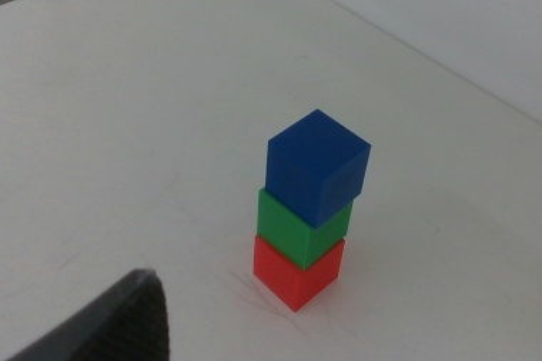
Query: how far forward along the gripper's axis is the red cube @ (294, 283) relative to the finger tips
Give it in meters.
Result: 0.326 m
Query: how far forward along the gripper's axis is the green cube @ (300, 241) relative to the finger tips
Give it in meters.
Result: 0.307 m
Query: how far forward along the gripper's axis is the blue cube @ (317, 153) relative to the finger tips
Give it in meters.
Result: 0.297 m
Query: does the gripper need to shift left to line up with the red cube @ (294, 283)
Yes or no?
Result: yes
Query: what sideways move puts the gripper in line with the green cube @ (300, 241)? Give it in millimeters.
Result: left by 30 mm
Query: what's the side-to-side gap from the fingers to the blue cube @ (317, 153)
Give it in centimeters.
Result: left by 1.7 cm
